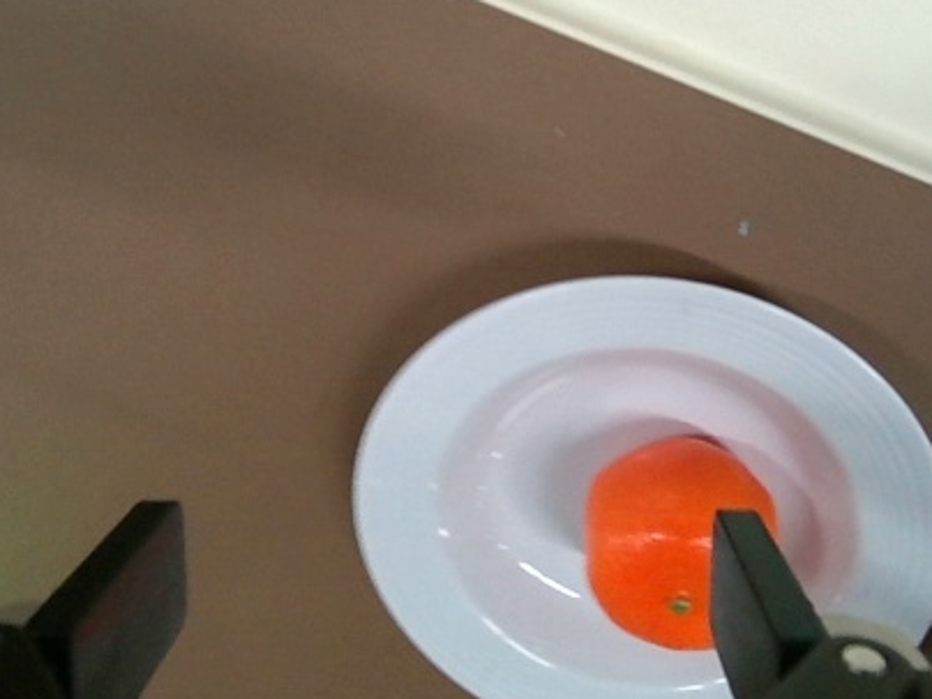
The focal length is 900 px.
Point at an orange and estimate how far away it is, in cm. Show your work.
Pixel: (654, 499)
Edge pixels: (616, 624), (721, 447)
Size in pixels = sqrt((721 - 616)**2 + (624 - 447)**2) = 206 px
Real size ~ 7.4 cm
Depth = focal length * real size / size in pixels = 900 * 7.4 / 206 = 32.3 cm
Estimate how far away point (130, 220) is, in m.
0.363
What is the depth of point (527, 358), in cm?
32.5
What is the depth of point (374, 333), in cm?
36.3
